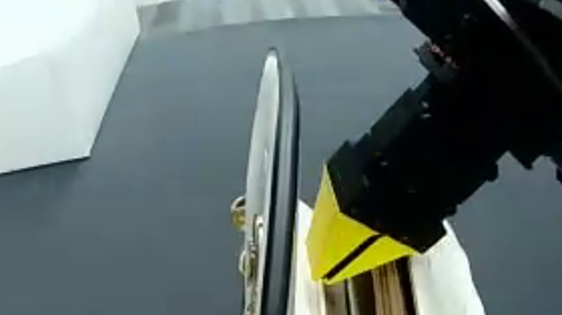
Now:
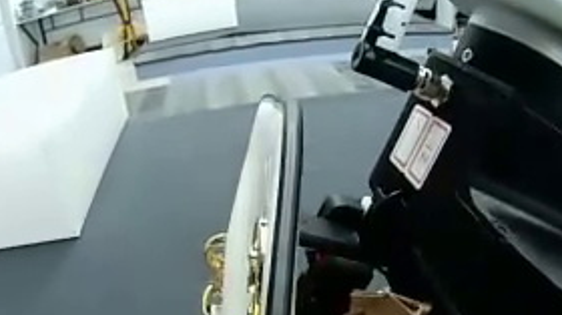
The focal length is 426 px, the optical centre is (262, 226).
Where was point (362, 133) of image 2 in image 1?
[385, 59]
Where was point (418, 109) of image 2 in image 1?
moved
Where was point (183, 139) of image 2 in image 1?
[198, 55]
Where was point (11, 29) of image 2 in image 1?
out of view
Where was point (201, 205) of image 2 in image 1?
[218, 124]
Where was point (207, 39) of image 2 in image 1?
out of view
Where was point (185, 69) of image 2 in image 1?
out of view
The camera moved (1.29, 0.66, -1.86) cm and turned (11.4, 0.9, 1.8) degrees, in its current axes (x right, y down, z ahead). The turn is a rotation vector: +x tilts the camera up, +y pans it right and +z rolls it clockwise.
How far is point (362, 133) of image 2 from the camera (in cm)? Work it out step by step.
Match in image 1: (385, 59)
Lens distortion: too large to triangulate
Depth by eye ≈ 63.6 cm
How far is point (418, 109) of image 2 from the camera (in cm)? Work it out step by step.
Match in image 1: it moved, so can't triangulate
Depth by eye ≈ 14.6 cm
